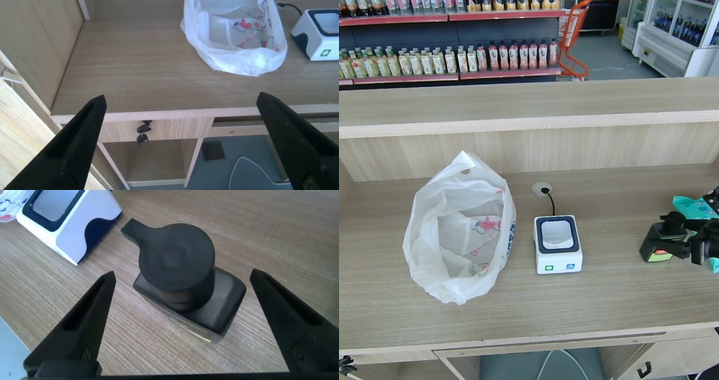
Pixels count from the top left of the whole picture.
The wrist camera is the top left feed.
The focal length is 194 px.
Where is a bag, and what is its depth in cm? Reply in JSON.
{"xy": [234, 34], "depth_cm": 49.2}
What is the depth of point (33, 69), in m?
0.316
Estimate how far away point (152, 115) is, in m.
0.368
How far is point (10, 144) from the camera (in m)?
0.418
